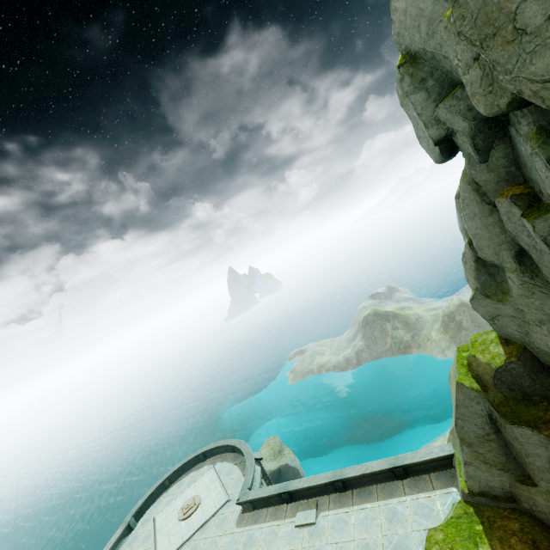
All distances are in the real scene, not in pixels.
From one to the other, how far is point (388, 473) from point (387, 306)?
170 ft

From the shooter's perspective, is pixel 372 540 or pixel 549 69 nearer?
pixel 549 69

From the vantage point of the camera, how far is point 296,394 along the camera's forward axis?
54625mm

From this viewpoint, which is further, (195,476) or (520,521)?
(195,476)

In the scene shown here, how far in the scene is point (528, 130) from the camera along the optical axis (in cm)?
613

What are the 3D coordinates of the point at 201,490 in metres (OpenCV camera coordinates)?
(-6.17, 18.07, 23.08)

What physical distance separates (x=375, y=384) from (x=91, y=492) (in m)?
88.0

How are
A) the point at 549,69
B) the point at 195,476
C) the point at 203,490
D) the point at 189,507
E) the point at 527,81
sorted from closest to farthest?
the point at 549,69, the point at 527,81, the point at 189,507, the point at 203,490, the point at 195,476

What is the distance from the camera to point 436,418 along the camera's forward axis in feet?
118

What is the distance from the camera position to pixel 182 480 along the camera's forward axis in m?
25.9

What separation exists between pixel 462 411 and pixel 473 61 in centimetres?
1263

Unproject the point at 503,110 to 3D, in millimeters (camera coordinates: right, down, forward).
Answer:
(4644, -3350, 5598)

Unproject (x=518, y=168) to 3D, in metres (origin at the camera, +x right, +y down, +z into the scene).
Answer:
(6.50, -2.83, 7.34)

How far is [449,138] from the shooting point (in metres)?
8.80

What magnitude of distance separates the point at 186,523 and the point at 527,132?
2861 cm

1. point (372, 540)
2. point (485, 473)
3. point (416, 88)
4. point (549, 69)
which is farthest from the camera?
point (372, 540)

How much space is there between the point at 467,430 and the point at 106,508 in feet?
291

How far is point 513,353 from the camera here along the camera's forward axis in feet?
35.8

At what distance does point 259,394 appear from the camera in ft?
202

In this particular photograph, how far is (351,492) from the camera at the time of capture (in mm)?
16172

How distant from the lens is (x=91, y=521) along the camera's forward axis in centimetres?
6481

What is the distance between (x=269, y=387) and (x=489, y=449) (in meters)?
53.9

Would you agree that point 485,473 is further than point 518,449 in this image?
Yes
